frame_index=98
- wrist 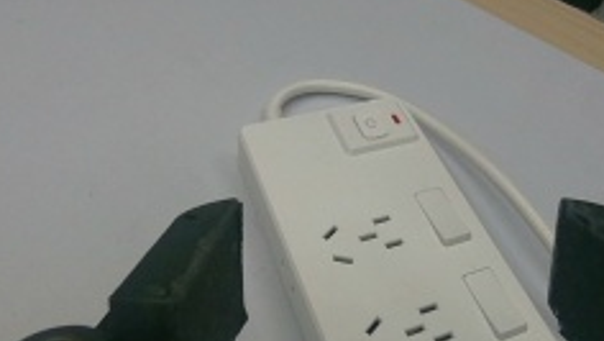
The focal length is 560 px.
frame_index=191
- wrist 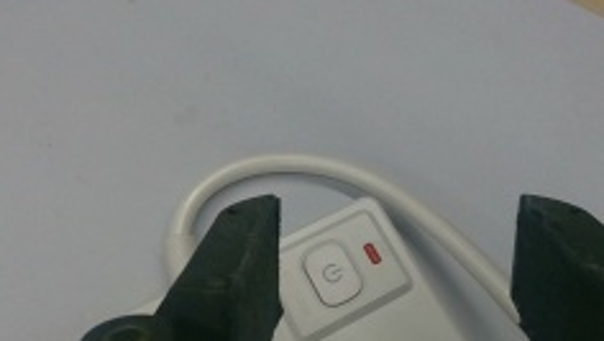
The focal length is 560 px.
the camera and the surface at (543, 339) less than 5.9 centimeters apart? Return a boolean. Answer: false
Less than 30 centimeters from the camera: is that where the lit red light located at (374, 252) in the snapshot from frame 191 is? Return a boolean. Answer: true
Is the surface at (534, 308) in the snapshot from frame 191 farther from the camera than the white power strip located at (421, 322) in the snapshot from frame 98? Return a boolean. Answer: false
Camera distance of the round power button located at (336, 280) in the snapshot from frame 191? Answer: approx. 15.9 centimeters
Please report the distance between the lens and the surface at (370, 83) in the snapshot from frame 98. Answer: approx. 32.9 centimeters
